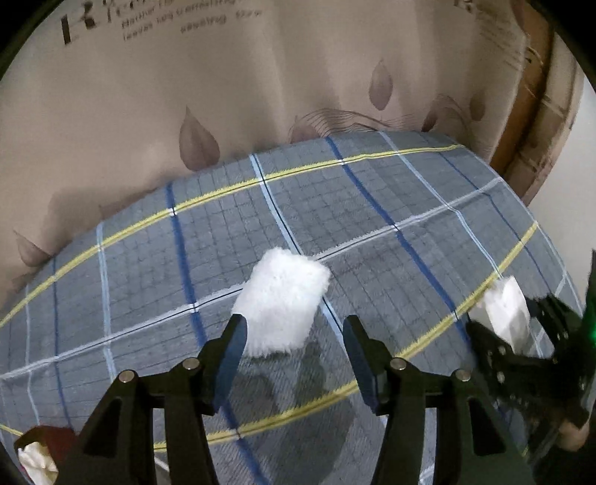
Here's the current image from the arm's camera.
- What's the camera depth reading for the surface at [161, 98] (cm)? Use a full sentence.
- The distance between the lens and the surface at [161, 98] is 15.2 cm.
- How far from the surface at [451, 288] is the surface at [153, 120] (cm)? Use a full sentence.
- From the surface at [153, 120] to the surface at [451, 288] it is 34.0 cm.
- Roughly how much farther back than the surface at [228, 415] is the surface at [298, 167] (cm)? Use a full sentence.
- The depth gap between the surface at [228, 415] and the farther surface at [298, 167] is 12.0 cm.
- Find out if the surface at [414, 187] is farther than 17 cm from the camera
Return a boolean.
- True
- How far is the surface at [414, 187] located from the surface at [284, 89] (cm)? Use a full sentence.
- Between the surface at [414, 187] and the surface at [284, 89], the distance is 19.9 cm.
